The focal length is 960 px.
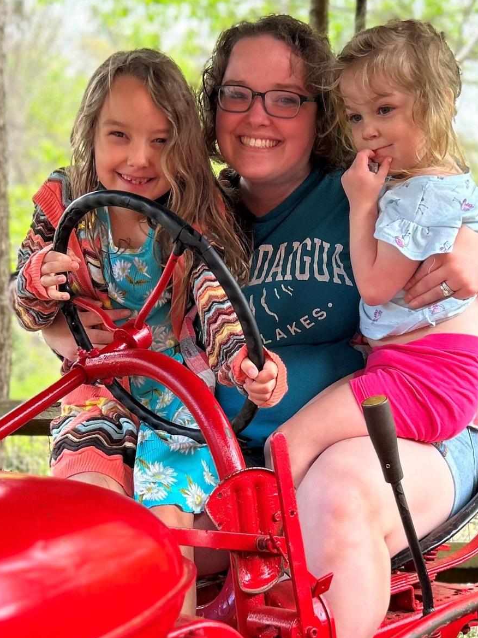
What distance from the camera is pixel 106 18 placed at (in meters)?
11.7

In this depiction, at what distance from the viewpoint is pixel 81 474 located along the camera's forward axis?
1969 mm

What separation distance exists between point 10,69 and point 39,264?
12672mm

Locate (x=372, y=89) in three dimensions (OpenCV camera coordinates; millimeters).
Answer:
(286, -489, 2079)

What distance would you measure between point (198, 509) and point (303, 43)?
3.57 feet

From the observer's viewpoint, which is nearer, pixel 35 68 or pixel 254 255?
pixel 254 255

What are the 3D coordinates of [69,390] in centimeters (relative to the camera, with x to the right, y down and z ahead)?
(-30, 13, 170)

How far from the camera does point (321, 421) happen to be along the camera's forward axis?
1.87 m

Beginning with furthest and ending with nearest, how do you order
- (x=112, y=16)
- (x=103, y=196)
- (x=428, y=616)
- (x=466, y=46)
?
(x=112, y=16)
(x=466, y=46)
(x=103, y=196)
(x=428, y=616)

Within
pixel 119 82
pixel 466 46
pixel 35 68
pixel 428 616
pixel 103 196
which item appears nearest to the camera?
pixel 428 616

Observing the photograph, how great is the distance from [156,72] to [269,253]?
482 mm

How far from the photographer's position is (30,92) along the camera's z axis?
13.9 metres

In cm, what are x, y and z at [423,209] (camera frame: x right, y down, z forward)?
(38, -22, 199)

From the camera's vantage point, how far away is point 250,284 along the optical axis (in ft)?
7.15

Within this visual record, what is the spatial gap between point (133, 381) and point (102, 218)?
0.37 metres

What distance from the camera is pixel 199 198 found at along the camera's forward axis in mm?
2021

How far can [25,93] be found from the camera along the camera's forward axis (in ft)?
45.6

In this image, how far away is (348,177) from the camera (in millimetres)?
2080

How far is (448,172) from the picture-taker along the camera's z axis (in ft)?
6.81

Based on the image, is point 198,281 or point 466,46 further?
point 466,46

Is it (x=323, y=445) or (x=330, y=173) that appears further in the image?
(x=330, y=173)

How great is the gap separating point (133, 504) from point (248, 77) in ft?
4.33

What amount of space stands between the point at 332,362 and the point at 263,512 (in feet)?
2.47
